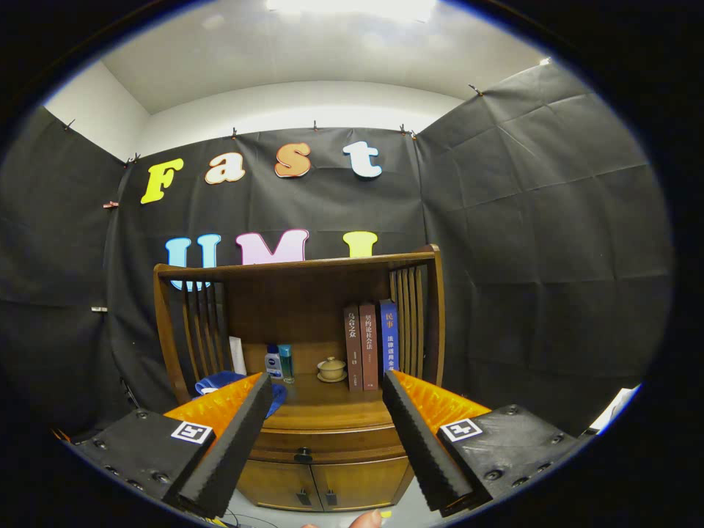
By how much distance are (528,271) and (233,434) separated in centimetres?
97.7

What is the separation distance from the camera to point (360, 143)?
1.33 m

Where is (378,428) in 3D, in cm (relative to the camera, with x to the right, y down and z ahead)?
(6.2, 36.5, 36.1)

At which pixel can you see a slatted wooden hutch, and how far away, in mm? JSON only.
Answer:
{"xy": [294, 268], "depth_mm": 404}

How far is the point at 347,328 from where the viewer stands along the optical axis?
565 mm

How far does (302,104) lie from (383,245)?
1.36 metres

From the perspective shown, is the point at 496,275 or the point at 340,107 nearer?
the point at 496,275

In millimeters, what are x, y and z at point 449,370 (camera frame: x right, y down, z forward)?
(502, 602, 1027)

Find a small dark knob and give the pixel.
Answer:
(303, 457)

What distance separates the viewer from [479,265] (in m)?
0.96

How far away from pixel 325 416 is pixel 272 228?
0.94m

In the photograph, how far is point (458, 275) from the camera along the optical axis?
1.06 metres

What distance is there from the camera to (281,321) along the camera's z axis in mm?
703

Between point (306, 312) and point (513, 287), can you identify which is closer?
point (306, 312)

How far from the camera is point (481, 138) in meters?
0.93

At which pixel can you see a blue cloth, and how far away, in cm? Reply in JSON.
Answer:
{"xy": [217, 380], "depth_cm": 43.6}

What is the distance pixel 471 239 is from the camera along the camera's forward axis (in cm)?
100.2

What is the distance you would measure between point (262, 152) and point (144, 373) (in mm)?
1595

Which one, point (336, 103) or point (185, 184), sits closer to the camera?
point (185, 184)

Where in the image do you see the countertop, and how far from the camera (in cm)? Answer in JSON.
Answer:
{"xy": [331, 406], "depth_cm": 46.8}

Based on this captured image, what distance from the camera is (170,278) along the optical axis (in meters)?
0.40
